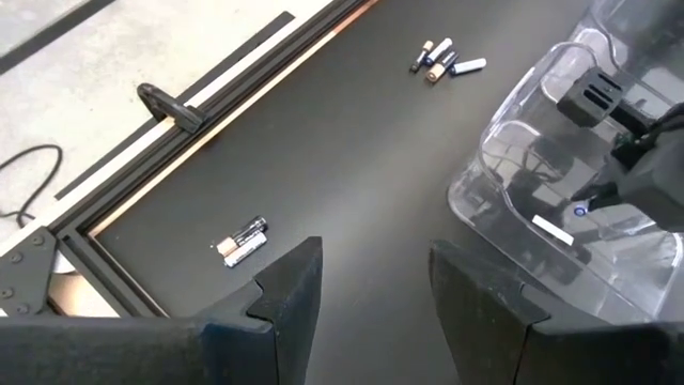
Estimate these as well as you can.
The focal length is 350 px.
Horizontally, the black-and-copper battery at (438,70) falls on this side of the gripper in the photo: right
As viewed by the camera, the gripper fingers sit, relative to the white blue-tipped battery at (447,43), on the left.
